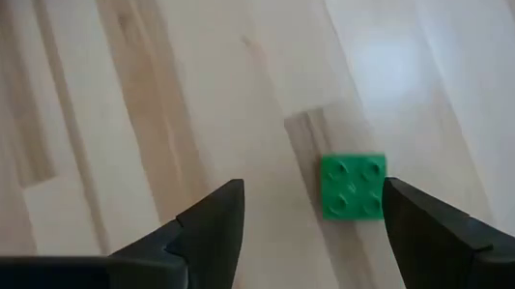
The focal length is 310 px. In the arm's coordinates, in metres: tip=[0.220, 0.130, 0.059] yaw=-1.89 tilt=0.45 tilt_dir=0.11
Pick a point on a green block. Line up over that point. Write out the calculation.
Green block: at (353, 187)
Spot straight below the gripper: (321, 181)
Gap right in the image ≈ 0.015 m
Gap up in the image ≈ -0.002 m
Image right, in the arm's axes = (cos(yaw), sin(yaw)) = (cos(-1.89), sin(-1.89)) = (-0.314, -0.949)
Image up, in the arm's axes = (-sin(yaw), cos(yaw)) = (0.949, -0.314)
Move = gap right × image right + gap up × image up = 0.015 × (-0.314, -0.949) + (-0.002) × (0.949, -0.314) = (-0.007, -0.014) m
Goal = tip + move = (0.220, 0.130) + (-0.007, -0.014) = (0.213, 0.116) m
Distance to move = √((-0.007)² + (-0.014)²) = 0.016 m
Lined up to begin with (within 0.02 m)? 0.016 < 0.02, so yes
